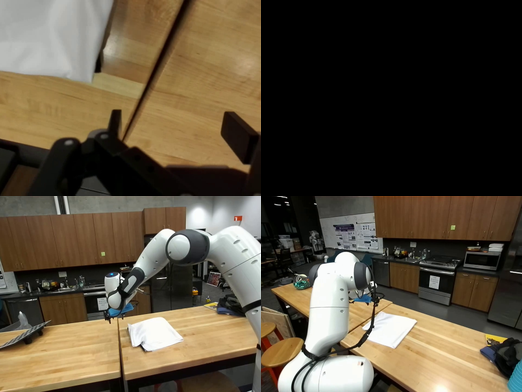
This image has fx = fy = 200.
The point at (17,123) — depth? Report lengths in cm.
33.9
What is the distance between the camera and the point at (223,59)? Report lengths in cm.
21.7
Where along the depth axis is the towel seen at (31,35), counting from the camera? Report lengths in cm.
19.6
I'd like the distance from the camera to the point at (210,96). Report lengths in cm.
25.3
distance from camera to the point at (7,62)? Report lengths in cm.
20.5
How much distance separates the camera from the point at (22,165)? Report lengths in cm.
234.9
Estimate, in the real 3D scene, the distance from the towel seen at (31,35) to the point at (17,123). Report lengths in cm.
19.9
